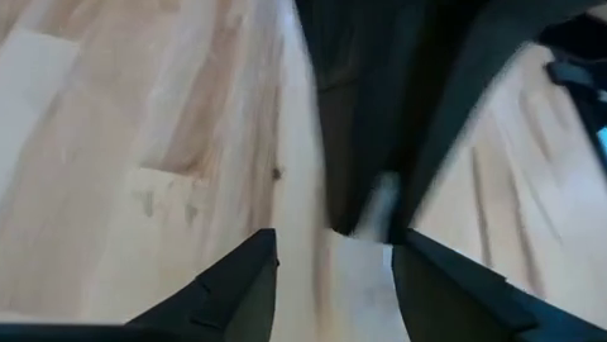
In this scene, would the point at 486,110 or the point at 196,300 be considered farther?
the point at 486,110

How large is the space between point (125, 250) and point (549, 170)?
1.038ft

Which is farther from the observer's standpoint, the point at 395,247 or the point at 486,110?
the point at 486,110

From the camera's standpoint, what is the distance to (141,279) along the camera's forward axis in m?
0.189

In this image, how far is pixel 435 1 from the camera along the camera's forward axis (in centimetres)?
9.6

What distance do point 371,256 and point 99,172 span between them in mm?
156

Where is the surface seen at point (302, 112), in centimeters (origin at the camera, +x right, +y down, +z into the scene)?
(-0.1, -3.9, 27.6)

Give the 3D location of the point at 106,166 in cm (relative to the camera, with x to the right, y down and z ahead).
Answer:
(-10.4, -0.2, 21.1)

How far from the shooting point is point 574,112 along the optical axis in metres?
0.389

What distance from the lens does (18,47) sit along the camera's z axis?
0.753ft

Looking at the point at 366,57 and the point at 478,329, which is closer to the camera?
the point at 478,329

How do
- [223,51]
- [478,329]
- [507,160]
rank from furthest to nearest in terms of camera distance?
[507,160], [223,51], [478,329]

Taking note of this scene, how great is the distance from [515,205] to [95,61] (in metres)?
0.297

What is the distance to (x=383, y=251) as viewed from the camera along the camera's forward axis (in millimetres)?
241

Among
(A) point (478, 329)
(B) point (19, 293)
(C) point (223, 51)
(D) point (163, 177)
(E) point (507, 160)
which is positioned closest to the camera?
(A) point (478, 329)

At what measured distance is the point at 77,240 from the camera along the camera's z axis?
0.187 meters

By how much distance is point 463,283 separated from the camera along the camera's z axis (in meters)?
0.072

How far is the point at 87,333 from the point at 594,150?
433mm

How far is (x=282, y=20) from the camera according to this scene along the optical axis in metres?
0.318

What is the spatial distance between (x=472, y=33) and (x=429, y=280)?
0.180ft

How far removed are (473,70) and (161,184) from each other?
0.169 m

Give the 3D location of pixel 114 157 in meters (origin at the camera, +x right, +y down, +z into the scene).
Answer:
(-0.101, -0.007, 0.214)

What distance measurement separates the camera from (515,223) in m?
0.288
